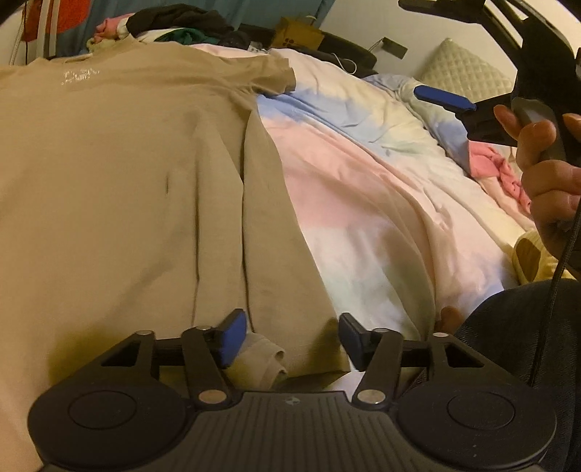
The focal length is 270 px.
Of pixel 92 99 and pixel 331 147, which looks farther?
pixel 331 147

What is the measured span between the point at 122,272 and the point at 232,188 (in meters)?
0.104

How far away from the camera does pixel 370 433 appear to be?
47mm

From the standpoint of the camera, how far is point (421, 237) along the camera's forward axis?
0.294m

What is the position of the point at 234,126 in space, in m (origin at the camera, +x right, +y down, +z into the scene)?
(-0.068, -0.142, 0.273)

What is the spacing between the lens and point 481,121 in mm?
190

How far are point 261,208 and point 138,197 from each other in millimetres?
92

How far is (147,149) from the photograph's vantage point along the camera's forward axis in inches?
7.71

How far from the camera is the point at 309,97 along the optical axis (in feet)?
1.491

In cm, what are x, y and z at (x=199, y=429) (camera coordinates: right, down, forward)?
(-2.1, 3.9, 4.8)

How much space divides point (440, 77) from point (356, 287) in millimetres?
1449

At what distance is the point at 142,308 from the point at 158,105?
24.2 centimetres

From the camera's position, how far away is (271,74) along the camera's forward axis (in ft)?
1.285

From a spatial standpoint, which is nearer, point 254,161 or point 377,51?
point 254,161

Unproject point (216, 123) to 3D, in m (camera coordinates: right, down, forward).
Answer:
(-0.086, -0.143, 0.263)

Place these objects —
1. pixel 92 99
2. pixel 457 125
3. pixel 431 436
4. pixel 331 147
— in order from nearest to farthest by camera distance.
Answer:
pixel 431 436, pixel 92 99, pixel 331 147, pixel 457 125

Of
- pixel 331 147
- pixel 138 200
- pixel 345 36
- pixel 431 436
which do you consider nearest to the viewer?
pixel 431 436

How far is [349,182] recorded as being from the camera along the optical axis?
0.969 ft

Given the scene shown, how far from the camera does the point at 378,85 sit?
0.940 meters

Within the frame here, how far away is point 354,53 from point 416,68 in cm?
38.8

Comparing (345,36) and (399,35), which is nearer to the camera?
(399,35)

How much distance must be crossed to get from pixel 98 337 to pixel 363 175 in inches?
12.69

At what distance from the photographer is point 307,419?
0.053 m
